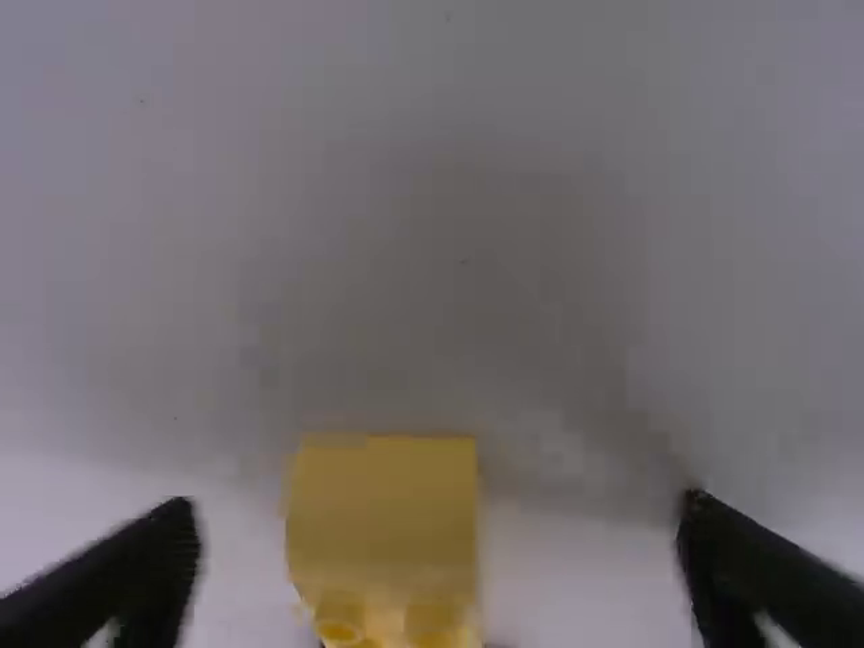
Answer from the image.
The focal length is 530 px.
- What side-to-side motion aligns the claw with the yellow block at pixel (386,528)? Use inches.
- Probably 0.3 inches to the left.
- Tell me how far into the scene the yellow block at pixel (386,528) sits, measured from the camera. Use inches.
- The camera is 3.4 inches from the yellow block at pixel (386,528).
